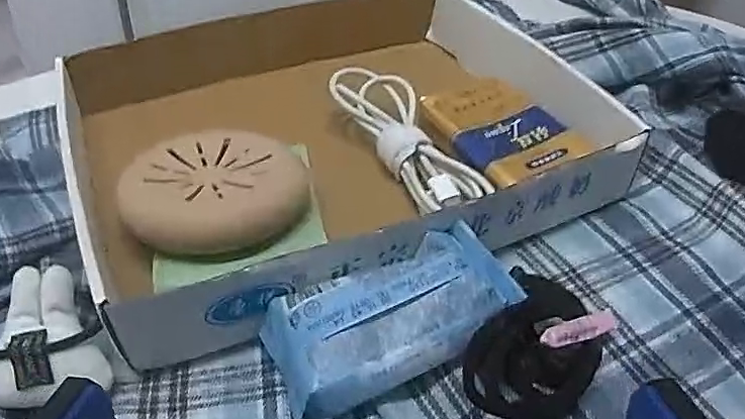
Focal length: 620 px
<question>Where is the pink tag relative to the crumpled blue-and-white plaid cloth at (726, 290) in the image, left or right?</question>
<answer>left</answer>
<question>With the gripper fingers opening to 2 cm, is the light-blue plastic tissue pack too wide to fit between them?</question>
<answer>Yes</answer>
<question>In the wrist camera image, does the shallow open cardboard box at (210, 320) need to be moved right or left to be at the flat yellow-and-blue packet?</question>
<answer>right</answer>
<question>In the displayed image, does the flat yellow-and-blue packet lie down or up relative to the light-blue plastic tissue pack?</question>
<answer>up</answer>
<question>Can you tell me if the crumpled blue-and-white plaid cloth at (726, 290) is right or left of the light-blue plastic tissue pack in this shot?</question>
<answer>right</answer>
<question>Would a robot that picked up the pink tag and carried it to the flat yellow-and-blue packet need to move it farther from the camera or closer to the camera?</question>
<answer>farther</answer>
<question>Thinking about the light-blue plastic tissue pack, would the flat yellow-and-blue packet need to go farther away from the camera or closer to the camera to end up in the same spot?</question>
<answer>closer</answer>
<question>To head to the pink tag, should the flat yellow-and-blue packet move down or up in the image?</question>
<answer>down</answer>
